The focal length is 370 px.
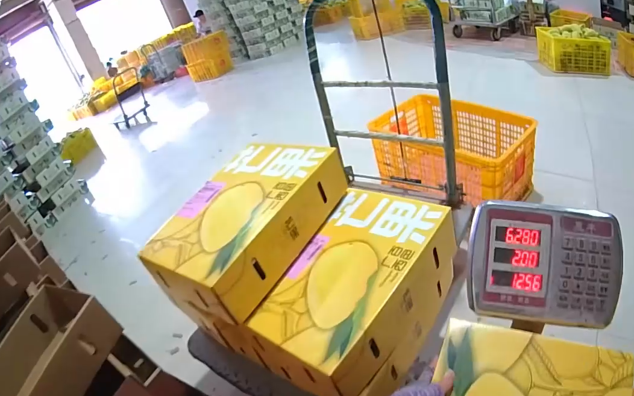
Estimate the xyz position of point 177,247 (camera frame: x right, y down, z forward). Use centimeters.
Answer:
(-28.6, 9.5, 72.2)

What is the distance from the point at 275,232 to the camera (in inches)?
28.10

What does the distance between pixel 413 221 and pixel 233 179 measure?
1.390 ft

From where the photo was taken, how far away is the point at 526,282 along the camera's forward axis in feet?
1.488

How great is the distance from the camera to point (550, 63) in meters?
2.271

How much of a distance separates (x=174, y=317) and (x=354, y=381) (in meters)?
1.003

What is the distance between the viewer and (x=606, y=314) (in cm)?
39.5

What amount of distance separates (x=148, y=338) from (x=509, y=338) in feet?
4.147

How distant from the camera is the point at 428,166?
4.415 ft

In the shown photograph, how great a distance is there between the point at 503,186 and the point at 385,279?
2.453 ft

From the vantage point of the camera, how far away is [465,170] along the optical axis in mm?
1241

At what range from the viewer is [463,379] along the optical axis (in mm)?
389

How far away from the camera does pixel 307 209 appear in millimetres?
778

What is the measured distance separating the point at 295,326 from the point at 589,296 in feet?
1.615

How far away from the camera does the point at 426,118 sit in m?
1.651

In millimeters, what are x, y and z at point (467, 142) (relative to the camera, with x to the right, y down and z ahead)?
(660, -270, 1547)

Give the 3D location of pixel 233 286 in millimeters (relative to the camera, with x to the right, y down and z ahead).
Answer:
(-149, 156, 638)
